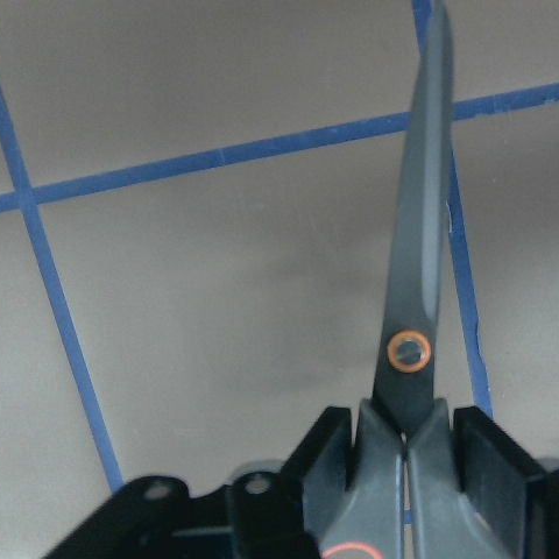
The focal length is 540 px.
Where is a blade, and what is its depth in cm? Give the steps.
Position in the image: (403, 395)
Opposite edges: (396, 216), (444, 220)
Apparent size = √((444 − 396)² + (220 − 216)²) = 48 px
Physical size ≈ 1.2 cm
Depth = focal length × physical size / apparent size = 540 × 1.2 / 48 = 13.5 cm
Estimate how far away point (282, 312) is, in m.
0.320
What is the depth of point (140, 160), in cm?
30.6
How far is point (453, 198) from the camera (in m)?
0.305
